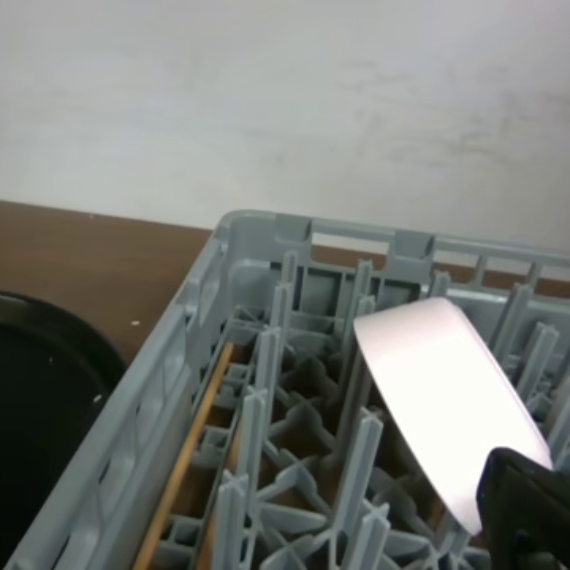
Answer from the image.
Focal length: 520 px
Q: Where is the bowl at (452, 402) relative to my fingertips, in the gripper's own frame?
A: right 10.0 centimetres; down 7.2 centimetres; forward 11.4 centimetres
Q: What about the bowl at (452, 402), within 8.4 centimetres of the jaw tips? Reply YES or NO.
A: NO
